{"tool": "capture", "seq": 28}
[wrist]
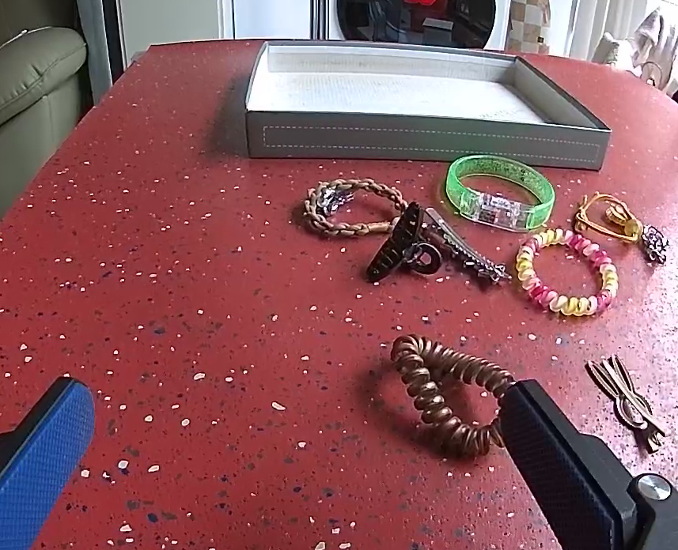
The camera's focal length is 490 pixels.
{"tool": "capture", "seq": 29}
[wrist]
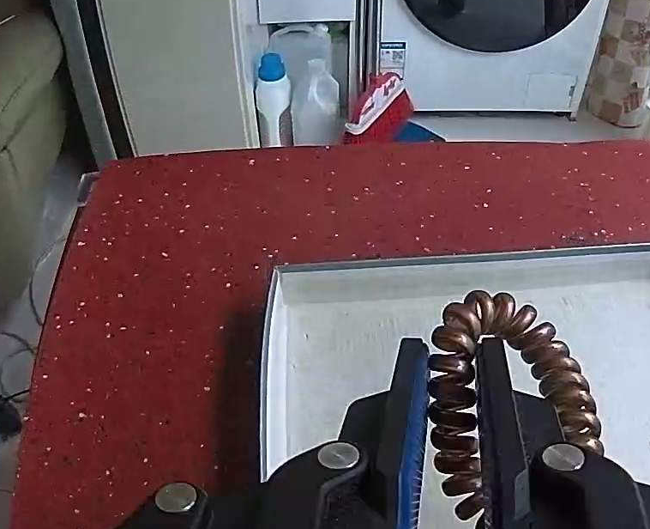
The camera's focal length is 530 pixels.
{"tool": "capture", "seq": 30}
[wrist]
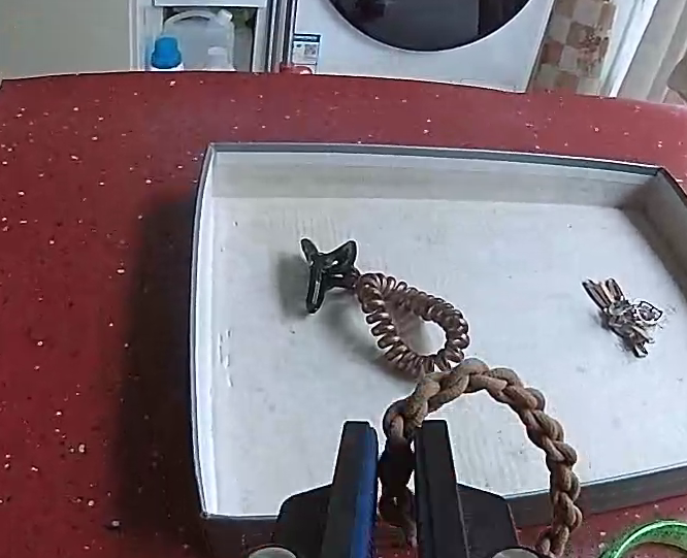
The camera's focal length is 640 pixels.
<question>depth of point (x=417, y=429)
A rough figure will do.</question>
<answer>0.12m</answer>
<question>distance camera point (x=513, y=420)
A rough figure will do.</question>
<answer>0.27m</answer>
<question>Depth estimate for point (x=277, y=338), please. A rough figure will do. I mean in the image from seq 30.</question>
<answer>0.29m</answer>
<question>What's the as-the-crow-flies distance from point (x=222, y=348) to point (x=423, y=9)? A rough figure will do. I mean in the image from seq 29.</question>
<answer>1.04m</answer>
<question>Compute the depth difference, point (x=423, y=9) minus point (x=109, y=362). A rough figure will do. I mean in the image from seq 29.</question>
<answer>0.78m</answer>
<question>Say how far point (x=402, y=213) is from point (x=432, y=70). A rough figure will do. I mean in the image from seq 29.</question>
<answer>0.98m</answer>
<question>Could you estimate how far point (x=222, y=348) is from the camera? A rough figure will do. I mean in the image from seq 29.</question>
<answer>0.32m</answer>
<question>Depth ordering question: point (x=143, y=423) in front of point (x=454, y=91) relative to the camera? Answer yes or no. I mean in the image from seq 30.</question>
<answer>yes</answer>
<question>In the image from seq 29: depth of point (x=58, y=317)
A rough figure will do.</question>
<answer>0.34m</answer>
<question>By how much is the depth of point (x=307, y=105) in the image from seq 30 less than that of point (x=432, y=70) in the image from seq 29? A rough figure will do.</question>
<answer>0.79m</answer>
